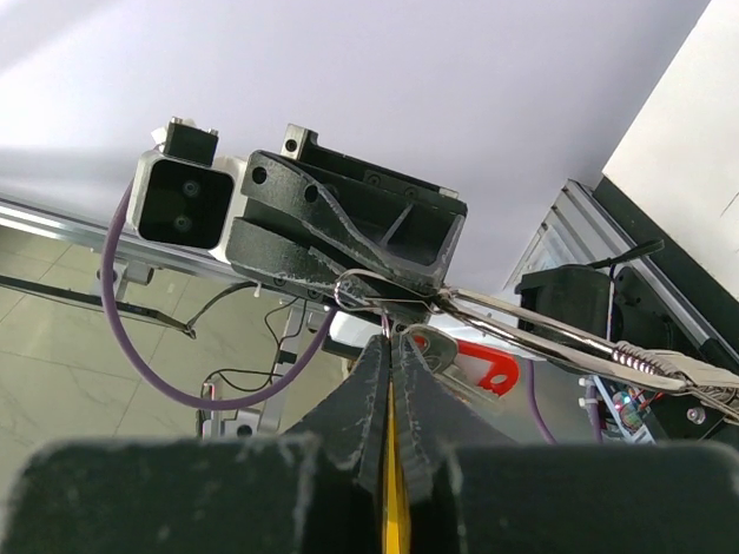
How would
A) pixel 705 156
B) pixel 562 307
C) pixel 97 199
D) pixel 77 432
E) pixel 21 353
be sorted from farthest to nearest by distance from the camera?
pixel 21 353
pixel 77 432
pixel 97 199
pixel 705 156
pixel 562 307

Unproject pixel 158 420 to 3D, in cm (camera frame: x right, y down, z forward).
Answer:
(-112.3, 76.6, 276.6)

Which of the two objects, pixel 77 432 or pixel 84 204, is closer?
pixel 84 204

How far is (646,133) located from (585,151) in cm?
11.3

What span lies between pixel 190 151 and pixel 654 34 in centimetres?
58.1

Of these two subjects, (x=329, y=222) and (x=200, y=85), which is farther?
(x=200, y=85)

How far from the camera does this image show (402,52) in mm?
603

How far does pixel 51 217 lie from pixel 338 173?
627mm

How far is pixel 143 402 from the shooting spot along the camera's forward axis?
2.81m

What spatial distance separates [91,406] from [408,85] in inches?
106.96

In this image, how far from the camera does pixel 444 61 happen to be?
608 millimetres

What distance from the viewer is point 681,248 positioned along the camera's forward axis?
18.37 inches

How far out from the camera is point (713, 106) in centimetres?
47.5

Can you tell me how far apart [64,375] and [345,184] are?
3.07m

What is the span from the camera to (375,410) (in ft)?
0.29

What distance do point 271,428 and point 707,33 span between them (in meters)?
0.74

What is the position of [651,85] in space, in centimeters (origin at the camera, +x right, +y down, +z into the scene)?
(35.2, -23.9, 61.4)

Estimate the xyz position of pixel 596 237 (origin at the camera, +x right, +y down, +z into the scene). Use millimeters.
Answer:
(276, -48, 601)

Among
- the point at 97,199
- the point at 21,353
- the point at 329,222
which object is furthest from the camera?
the point at 21,353

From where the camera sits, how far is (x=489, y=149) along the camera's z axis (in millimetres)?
674

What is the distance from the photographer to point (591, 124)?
25.58 inches

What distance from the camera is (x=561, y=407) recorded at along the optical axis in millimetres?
573

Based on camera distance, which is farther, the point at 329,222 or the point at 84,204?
the point at 84,204
